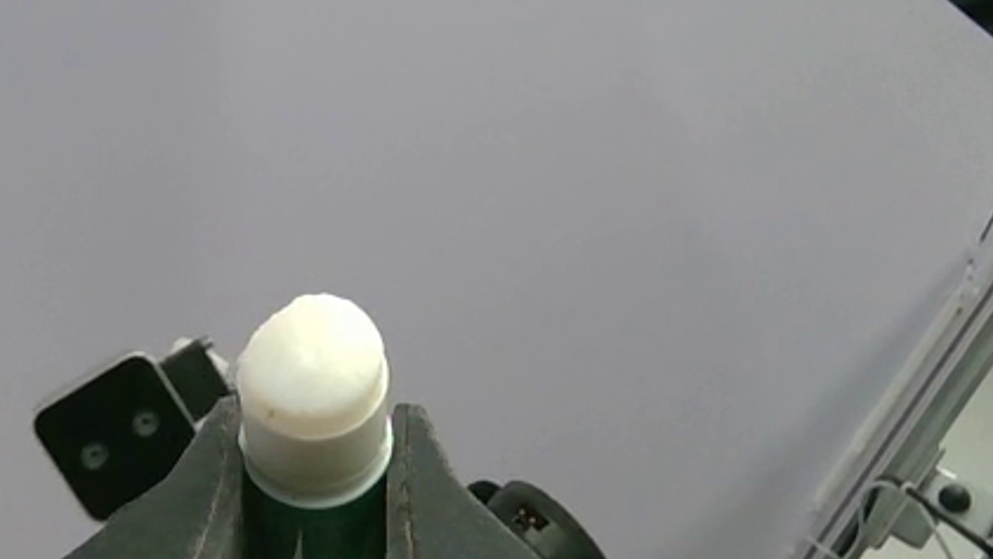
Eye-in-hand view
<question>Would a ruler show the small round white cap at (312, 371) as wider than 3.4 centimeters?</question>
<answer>No</answer>
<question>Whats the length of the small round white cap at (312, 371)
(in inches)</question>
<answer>Probably 1.0 inches.</answer>
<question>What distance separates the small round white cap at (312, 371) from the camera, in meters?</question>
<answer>Looks like 0.107 meters.</answer>
